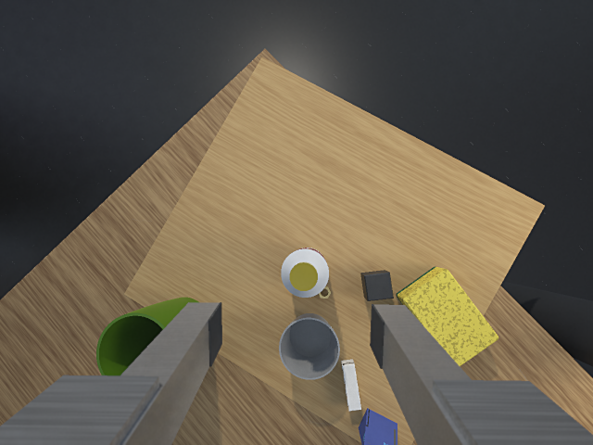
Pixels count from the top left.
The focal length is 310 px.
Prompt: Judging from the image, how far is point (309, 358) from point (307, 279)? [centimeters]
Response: 16.4

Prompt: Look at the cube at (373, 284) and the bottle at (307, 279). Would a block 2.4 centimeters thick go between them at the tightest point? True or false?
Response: True.

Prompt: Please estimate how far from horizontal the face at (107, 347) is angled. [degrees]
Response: 90

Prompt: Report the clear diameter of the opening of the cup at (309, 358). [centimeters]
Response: 7.1

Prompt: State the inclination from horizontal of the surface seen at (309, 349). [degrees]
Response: 0

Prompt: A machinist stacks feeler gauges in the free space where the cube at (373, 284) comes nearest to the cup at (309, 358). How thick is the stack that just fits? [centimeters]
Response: 5.7

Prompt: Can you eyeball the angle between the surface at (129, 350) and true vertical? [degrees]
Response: 2

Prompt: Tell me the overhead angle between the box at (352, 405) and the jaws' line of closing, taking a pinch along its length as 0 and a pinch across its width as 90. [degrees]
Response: 81

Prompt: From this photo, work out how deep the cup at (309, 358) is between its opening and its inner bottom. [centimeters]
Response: 5.2

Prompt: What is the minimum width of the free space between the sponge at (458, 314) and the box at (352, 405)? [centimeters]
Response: 10.0

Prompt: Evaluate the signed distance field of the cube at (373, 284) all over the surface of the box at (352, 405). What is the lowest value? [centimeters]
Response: 8.7

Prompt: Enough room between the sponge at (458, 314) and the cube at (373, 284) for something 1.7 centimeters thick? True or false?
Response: False.

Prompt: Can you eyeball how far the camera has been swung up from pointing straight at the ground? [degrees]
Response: 5

